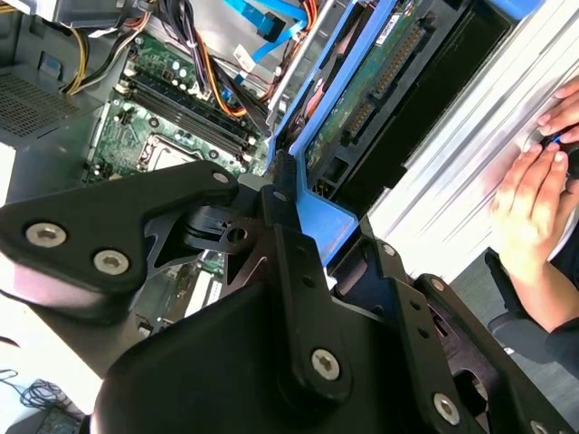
Estimate depth: the spot at (128, 15). Roughly 31.8 cm.
Hey, which is nearer the camera, the spot at (471, 318) or the spot at (543, 264)? The spot at (471, 318) is closest.
Estimate the distance between the camera and the spot at (27, 391). Roughly 179.8 cm from the viewpoint.
Estimate how far the spot at (543, 264) lies from the spot at (128, 15) in the physical scene. It comes to 55.7 cm.
What depth does the camera see the spot at (53, 154) at? It's roughly 34.4 cm from the lens.
